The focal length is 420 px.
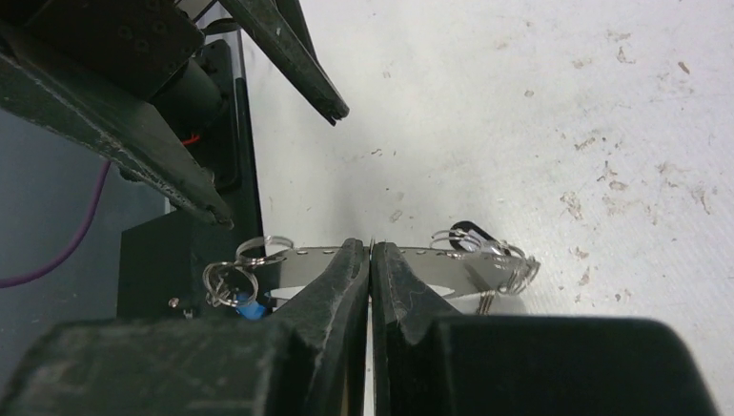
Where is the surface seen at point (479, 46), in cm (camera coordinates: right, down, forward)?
(9.9, -14.3, 36.0)

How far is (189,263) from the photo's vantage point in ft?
1.147

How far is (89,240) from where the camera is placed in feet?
1.298

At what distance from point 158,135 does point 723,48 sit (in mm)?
377

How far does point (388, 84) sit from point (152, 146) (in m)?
0.266

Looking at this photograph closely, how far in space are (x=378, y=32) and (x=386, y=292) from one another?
1.192ft

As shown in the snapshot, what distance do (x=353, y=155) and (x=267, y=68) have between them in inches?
6.26

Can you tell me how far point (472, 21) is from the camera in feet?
1.231

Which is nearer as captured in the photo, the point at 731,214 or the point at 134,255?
the point at 731,214

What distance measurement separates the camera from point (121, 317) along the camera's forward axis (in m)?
0.346

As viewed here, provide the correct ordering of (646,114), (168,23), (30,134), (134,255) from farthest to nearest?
(30,134), (134,255), (646,114), (168,23)

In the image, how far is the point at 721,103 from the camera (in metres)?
0.275

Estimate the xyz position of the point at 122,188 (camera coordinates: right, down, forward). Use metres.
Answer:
(-0.243, -0.020, 0.415)

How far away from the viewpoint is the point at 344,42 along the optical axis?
0.412 metres

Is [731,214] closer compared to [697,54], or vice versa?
[731,214]

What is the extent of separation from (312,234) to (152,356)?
0.971ft

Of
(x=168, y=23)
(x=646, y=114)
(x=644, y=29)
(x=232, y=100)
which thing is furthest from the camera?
(x=232, y=100)

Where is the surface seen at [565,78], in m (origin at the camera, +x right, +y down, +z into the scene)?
(0.158, -0.102, 0.320)

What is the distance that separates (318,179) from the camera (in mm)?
349

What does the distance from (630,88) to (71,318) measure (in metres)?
0.491

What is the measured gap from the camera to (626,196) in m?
0.268

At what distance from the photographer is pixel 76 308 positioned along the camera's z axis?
36.5cm
